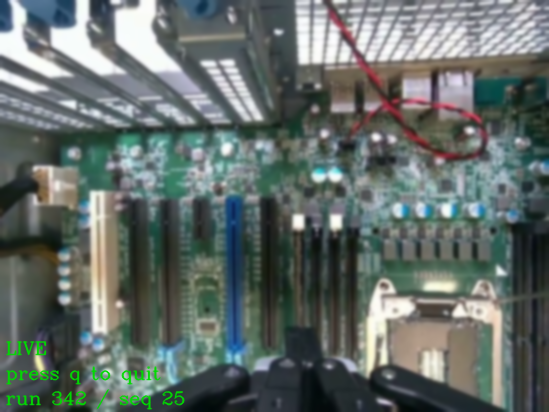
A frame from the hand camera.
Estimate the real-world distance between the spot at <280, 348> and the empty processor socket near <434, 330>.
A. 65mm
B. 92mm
B
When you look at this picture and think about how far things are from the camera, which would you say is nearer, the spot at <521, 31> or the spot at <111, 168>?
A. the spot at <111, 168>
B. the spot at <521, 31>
B
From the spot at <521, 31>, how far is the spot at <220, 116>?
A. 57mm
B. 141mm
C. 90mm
B
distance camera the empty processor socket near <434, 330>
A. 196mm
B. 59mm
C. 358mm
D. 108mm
A
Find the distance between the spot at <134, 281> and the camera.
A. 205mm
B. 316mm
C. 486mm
A
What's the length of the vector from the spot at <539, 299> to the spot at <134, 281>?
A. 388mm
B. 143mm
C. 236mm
C
